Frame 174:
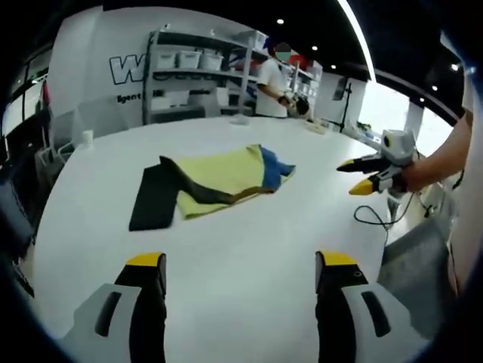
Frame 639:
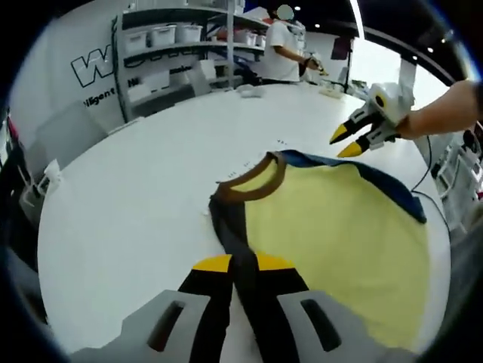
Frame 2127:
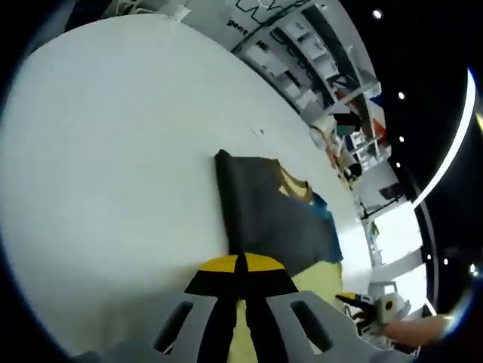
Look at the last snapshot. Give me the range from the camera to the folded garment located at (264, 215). I'd estimate 187 mm.
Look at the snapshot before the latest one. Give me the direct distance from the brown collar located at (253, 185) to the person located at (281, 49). Somewhere around 1351 mm.
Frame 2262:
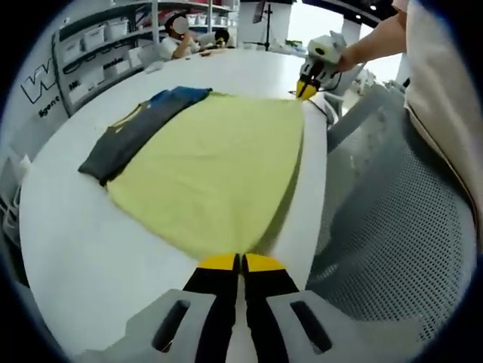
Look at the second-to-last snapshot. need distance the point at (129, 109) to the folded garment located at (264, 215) My estimate is 193 mm.
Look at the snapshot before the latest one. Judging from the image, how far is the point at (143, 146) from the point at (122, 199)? Close to 53 mm.
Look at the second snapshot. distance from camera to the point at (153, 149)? About 369 mm from the camera.
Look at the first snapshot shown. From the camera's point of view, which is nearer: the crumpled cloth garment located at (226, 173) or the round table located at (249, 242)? The round table is in front.
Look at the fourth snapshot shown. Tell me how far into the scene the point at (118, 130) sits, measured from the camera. I'd estimate 277 mm.
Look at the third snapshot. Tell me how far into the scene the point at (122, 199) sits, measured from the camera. It's roughly 90 mm from the lens.
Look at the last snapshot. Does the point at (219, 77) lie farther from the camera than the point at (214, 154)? Yes.
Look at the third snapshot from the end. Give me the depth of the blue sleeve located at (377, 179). Maybe 262 mm.
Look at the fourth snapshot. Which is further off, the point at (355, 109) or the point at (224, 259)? The point at (355, 109), by depth.
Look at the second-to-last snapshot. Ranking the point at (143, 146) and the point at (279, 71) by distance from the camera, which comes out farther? The farther one is the point at (279, 71).
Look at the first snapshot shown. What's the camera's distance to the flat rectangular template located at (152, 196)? I'd estimate 312 mm.
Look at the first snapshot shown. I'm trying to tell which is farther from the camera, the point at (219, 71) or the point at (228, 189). The point at (219, 71).
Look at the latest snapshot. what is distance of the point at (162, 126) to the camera I'd say 289 mm.
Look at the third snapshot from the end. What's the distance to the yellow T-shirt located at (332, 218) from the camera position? Maybe 213 mm.
